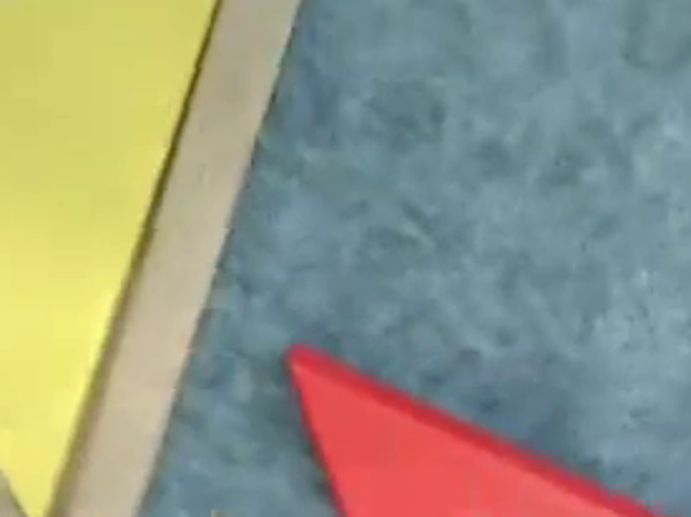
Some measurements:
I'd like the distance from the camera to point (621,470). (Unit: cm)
17.2 cm
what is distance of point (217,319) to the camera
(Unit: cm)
16.5 cm
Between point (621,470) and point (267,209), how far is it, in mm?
67 mm
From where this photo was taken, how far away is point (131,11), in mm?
146 mm
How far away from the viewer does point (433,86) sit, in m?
0.157 m
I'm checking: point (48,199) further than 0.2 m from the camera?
no
